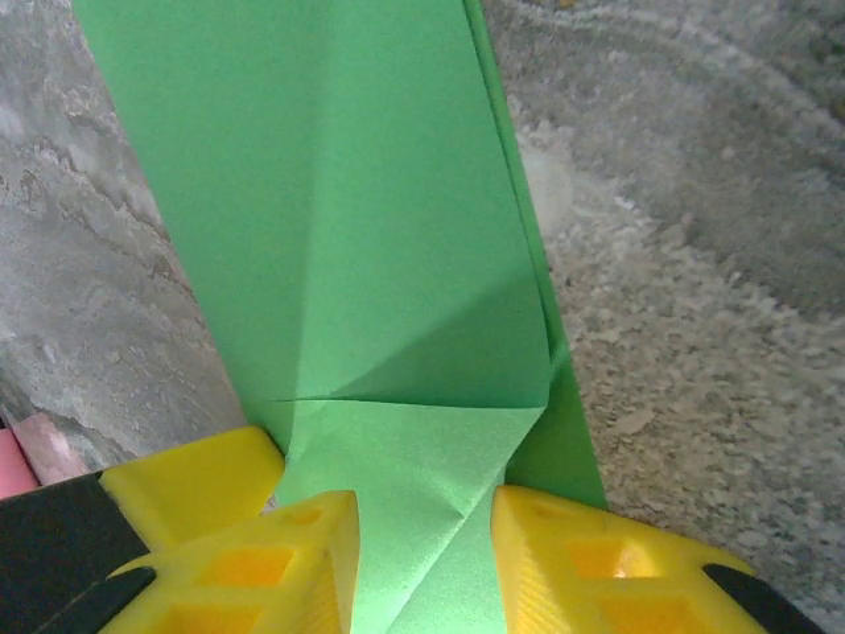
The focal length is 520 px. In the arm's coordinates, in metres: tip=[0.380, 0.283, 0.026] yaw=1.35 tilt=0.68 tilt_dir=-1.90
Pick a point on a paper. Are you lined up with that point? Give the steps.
Paper: at (370, 238)
Going straight down, the gripper lands at: (450, 494)
Error right in the picture ≈ -0.018 m
Error up in the picture ≈ 0.047 m
Picture right, in the arm's axes = (cos(yaw), sin(yaw)) = (cos(1.35), sin(1.35)) = (0.219, 0.976)
Picture up, in the arm's axes = (-sin(yaw), cos(yaw)) = (-0.976, 0.219)
Move = error right × picture right + error up × picture up = -0.018 × (0.219, 0.976) + 0.047 × (-0.976, 0.219) = (-0.050, -0.007) m
Goal = tip + move = (0.380, 0.283) + (-0.050, -0.007) = (0.330, 0.276) m
Distance to move = √((-0.050)² + (-0.007)²) = 0.050 m
Lined up (within 0.02 m)? 0.050 ≥ 0.02, so no
